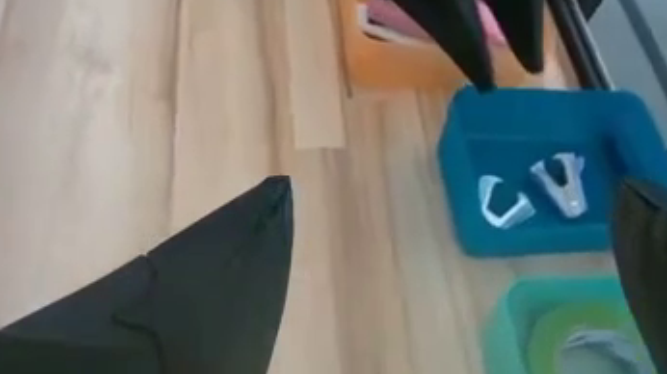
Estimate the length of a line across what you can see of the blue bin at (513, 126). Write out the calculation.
Real size ≈ 13.5 cm
Opposite edges: (561, 91), (561, 251)
Size in the image = 251 − 91 = 160 px
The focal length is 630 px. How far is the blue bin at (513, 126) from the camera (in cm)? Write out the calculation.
Depth = focal length × real size / size in the image = 630 × 13.5 / 160 = 53.2 cm
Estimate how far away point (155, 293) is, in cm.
6.4
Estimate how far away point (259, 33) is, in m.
0.568
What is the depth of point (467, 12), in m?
0.338
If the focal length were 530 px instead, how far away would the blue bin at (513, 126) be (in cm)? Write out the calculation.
Depth = focal length × real size / size in the image = 530 × 13.5 / 160 = 44.7 cm
